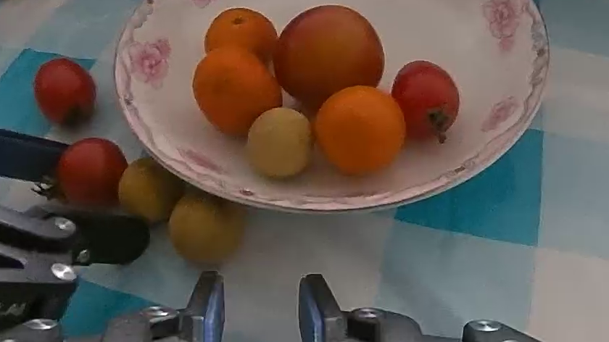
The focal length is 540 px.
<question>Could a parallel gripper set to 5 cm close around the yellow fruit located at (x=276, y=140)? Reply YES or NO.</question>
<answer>YES.</answer>
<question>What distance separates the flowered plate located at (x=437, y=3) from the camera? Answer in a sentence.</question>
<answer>The camera is 24.8 cm from the flowered plate located at (x=437, y=3).</answer>
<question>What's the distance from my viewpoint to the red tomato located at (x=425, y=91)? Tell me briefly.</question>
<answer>18.9 cm or so.</answer>
